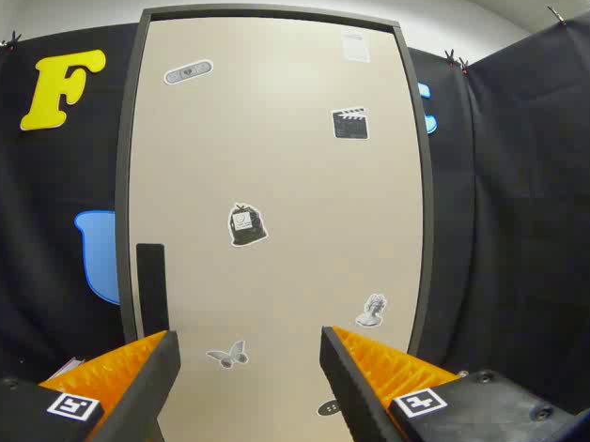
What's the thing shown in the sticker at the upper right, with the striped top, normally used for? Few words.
Marking takes when filming
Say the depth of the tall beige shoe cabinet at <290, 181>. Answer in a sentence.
The tall beige shoe cabinet at <290, 181> lies at roughly 13.1 inches from the camera.
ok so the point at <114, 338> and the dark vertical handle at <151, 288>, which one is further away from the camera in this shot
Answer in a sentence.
Of the pair the point at <114, 338> and the dark vertical handle at <151, 288>, the one farther out is the point at <114, 338>.
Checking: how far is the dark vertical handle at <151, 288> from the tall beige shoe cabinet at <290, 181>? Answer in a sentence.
The dark vertical handle at <151, 288> and the tall beige shoe cabinet at <290, 181> sit about 8.0 inches from each other.
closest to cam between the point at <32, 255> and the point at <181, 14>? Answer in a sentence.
Between the point at <181, 14> and the point at <32, 255>, the nearer to the camera turns out to be the point at <181, 14>.
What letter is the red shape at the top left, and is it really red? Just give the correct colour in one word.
Yellow
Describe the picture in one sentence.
A gripper with orange and black fingers faces a beige panel with a dark frame and several grey stickers, with black fabric and colourful letter shapes behind it.
